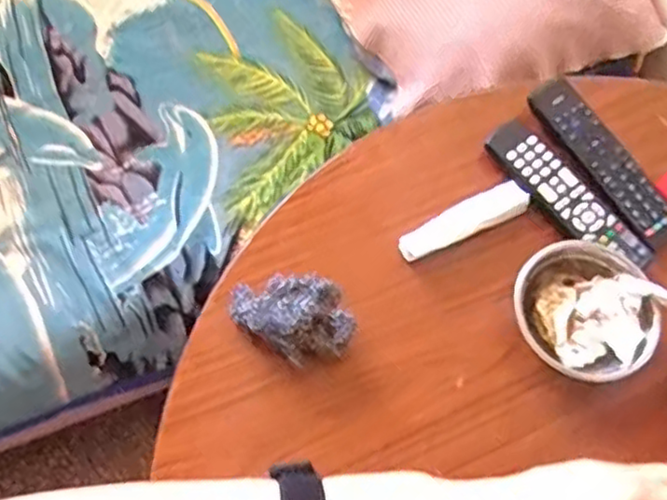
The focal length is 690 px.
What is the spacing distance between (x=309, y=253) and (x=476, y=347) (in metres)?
0.176

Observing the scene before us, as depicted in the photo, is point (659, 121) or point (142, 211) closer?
point (659, 121)

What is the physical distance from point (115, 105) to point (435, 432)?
667 millimetres

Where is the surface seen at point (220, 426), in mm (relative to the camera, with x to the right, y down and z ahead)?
(-98, 153, 593)

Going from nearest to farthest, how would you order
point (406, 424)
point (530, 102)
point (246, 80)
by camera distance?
point (406, 424) → point (530, 102) → point (246, 80)

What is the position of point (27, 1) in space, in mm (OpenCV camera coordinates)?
(-456, -371, 1003)

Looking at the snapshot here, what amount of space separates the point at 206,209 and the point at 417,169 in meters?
0.352

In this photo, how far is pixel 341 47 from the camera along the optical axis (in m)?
1.024

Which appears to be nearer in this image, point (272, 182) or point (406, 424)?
point (406, 424)

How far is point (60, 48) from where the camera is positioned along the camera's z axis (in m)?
0.995

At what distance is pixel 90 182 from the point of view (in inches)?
37.35

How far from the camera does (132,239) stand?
3.045 ft

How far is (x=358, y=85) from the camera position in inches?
39.69

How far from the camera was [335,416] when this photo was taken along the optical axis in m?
0.607

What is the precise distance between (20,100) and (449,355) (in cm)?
71.6

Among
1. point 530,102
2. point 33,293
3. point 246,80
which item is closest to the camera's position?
point 530,102

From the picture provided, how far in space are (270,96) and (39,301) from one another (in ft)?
1.422

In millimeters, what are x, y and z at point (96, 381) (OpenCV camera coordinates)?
(-331, 185, 947)

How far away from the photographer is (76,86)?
3.260 feet

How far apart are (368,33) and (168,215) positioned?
379mm

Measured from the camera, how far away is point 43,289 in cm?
90.2

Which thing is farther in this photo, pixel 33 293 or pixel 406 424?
pixel 33 293

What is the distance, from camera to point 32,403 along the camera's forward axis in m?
0.923
